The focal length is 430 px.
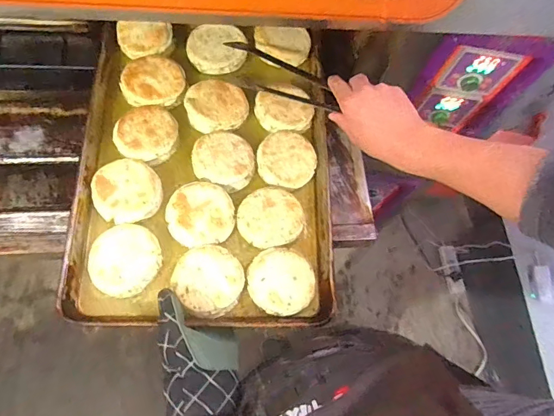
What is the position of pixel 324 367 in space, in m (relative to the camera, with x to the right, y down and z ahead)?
(0.054, 0.181, 0.494)

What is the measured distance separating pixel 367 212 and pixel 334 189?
0.070 metres

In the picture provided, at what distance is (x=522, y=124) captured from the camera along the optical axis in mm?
1238

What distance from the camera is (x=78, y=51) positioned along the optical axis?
783 mm

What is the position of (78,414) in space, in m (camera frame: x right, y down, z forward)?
(-0.602, 0.623, 1.312)

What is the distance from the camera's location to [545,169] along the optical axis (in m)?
0.417

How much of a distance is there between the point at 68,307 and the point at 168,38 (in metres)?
0.474

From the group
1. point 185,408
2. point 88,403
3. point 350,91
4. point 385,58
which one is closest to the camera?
point 185,408

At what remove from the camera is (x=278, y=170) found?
2.354 ft

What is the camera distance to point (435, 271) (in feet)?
5.136

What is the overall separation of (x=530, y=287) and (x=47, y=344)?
143.5 cm

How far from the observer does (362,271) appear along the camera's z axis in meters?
1.513

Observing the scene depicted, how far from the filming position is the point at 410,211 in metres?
1.591

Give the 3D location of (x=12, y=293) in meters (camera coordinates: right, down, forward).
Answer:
(-0.839, 0.269, 1.372)

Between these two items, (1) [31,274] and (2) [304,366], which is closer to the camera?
(2) [304,366]

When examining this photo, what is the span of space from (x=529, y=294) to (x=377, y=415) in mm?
1114

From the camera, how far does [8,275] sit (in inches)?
54.46

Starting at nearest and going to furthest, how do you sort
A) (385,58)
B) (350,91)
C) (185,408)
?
(185,408)
(350,91)
(385,58)

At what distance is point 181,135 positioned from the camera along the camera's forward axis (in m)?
0.744

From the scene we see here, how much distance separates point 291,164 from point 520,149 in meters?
0.351

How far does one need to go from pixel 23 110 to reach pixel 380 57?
61.0 centimetres

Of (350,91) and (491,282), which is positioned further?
(491,282)
